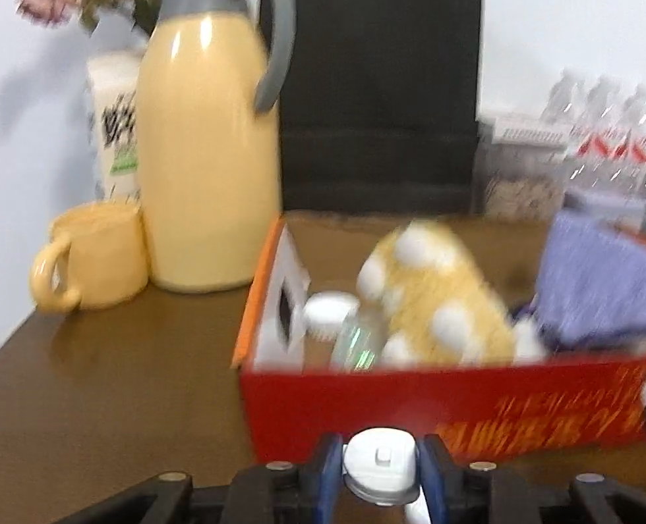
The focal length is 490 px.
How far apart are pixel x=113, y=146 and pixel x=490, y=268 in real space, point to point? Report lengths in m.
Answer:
Approximately 0.406 m.
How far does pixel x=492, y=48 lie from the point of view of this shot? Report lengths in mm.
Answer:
Approximately 613 mm.
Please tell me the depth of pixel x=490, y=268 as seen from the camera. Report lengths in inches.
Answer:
Approximately 17.0 in.
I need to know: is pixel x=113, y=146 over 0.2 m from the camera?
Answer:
Yes.
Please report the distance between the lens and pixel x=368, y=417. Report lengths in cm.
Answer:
Approximately 21.5 cm.
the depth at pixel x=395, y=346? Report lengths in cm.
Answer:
Approximately 22.6 cm.
